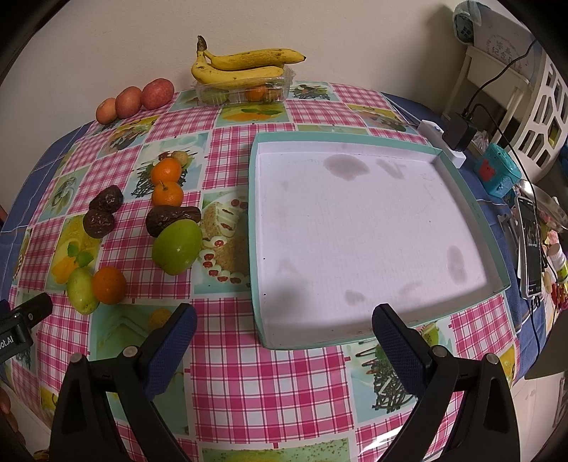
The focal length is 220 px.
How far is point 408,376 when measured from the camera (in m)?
0.06

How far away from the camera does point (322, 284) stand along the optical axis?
0.598ft

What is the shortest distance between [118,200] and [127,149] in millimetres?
142

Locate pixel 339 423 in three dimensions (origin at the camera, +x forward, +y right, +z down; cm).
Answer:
(12.3, 4.4, 14.1)

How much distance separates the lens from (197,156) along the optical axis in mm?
265

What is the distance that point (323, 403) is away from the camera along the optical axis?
0.13m

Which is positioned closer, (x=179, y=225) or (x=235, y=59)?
(x=179, y=225)

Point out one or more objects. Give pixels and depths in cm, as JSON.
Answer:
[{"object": "empty tray", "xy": [373, 227], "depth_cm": 21.2}]

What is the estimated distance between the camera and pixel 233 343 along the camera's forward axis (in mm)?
157

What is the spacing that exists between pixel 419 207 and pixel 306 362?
220 mm

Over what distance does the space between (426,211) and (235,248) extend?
0.757 feet

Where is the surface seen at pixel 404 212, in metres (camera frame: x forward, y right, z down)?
(0.225, 0.142, -0.037)

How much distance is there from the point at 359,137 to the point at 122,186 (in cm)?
33.6

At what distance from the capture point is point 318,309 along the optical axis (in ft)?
0.56

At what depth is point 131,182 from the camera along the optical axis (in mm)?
243

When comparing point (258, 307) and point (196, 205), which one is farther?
point (196, 205)

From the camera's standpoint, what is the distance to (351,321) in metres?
0.17

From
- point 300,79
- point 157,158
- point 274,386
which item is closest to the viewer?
point 274,386
